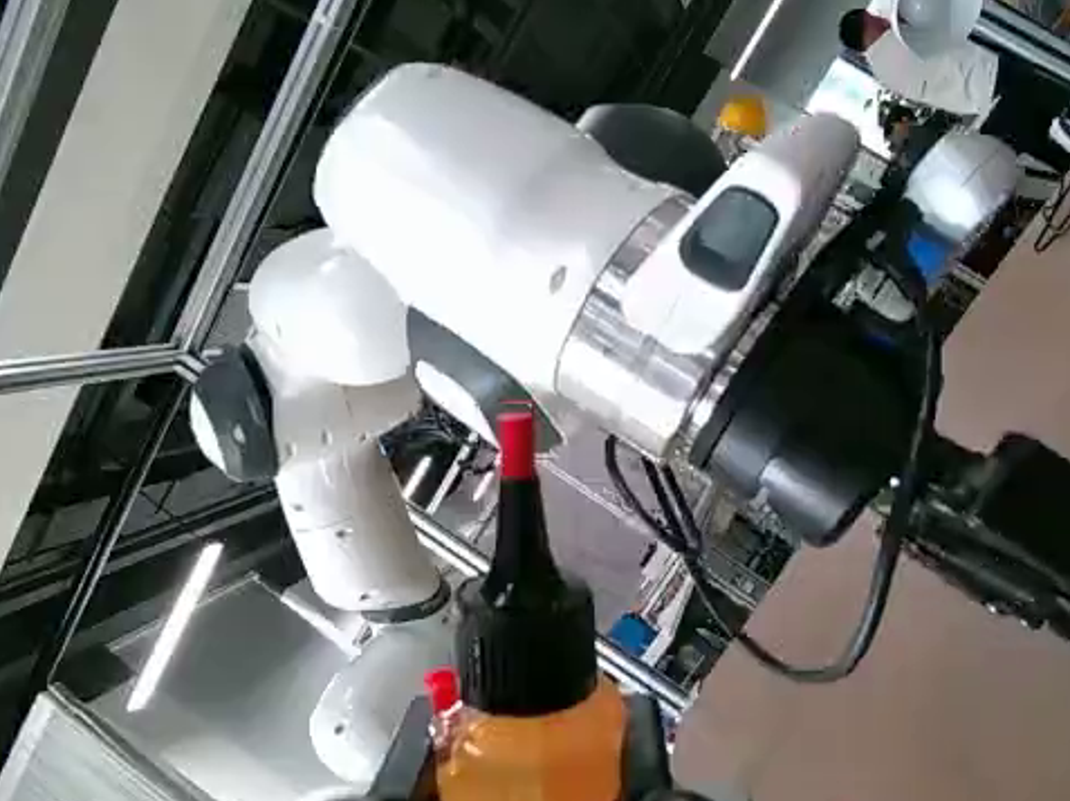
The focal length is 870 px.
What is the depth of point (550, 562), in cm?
13.0
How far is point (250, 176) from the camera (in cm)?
152.9
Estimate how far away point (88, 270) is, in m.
2.85
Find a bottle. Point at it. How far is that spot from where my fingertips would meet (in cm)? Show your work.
Where the fingertips would meet: at (541, 730), depth ≈ 15.6 cm
Bottle: at (528, 770), depth ≈ 12.0 cm
Ahead = object depth - fingertip depth = 12.0 - 15.6 = -3.6 cm
Right of the fingertips ≈ 0.0 cm
Down from the fingertips ≈ -0.7 cm
Distance = √(ahead² + right² + down²) = √((-3.6)² + 0.0² + (-0.7)²) = 3.7 cm
